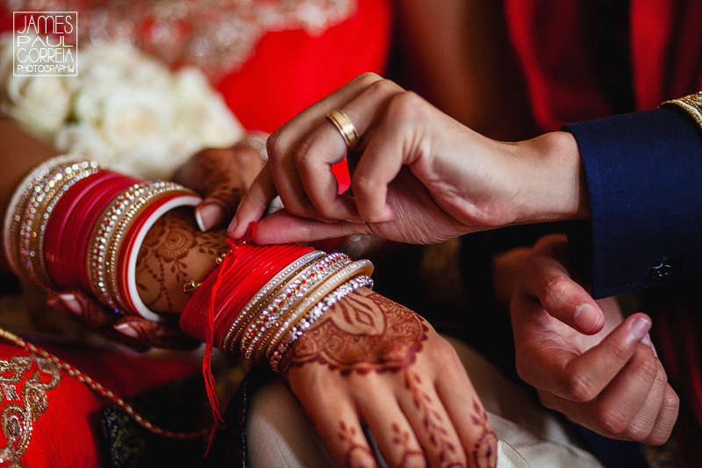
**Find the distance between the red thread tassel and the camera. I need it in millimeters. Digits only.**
272

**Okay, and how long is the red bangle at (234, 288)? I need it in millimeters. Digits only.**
67

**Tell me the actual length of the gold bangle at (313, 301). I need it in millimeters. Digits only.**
68

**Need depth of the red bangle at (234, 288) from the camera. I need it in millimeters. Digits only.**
276

